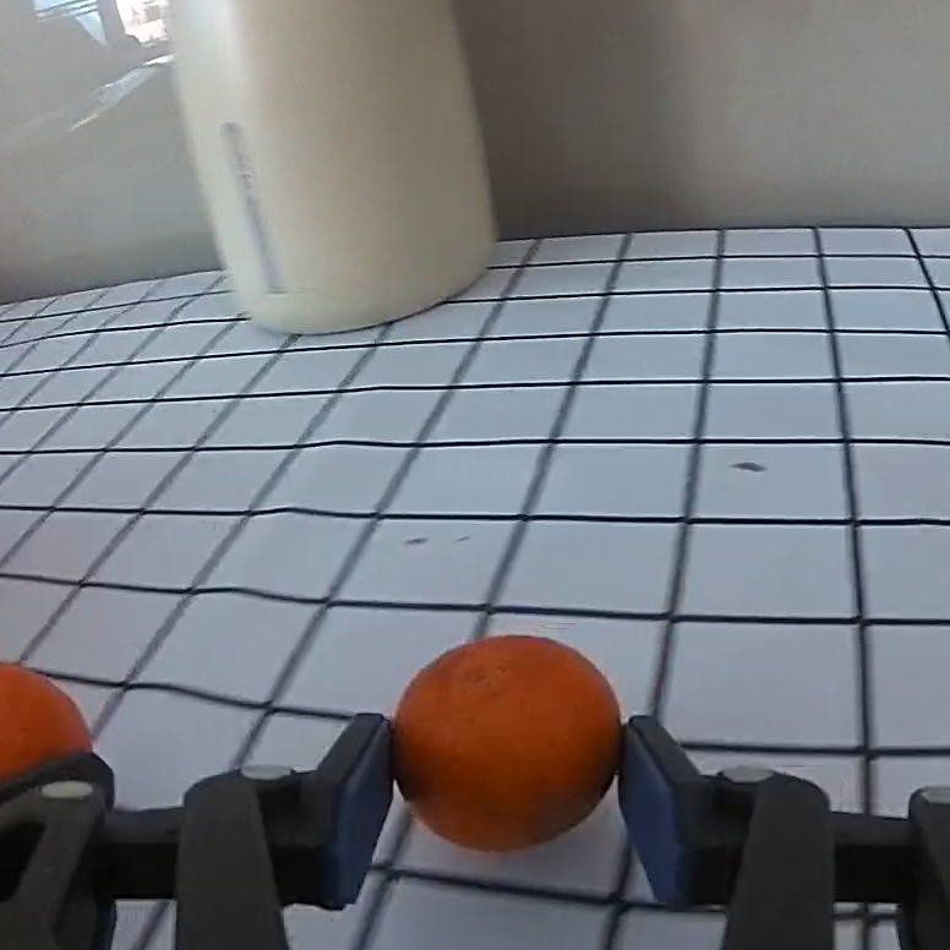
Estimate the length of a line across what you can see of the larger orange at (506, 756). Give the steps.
Actual size ~ 3.5 cm
Opposite edges: (506, 635), (506, 850)
Size in pixels = 850 - 635 = 215 px
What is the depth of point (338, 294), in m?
0.39
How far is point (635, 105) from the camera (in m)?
0.45
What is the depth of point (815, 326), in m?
0.34
